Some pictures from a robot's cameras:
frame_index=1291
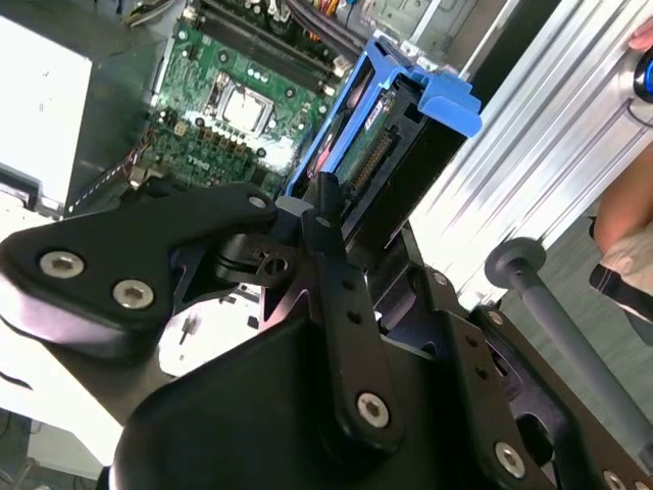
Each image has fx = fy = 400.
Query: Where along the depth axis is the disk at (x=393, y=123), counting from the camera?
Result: 12.8 centimeters
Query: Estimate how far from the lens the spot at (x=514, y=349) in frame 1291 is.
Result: 11.0 centimeters
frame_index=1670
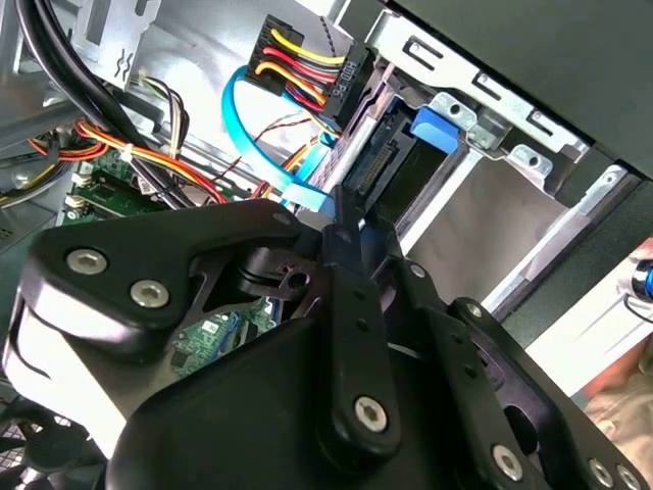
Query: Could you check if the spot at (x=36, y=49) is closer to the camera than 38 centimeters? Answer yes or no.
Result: Yes
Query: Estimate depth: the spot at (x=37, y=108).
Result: 22.0 centimeters
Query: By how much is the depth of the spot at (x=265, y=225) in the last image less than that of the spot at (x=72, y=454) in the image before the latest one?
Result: 203.9 centimeters
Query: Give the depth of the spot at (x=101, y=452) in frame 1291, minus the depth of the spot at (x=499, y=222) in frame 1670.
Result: -14.6 centimeters
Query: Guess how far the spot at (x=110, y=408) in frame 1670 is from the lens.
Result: 6.2 centimeters
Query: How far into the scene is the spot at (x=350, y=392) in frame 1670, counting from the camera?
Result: 6.7 centimeters
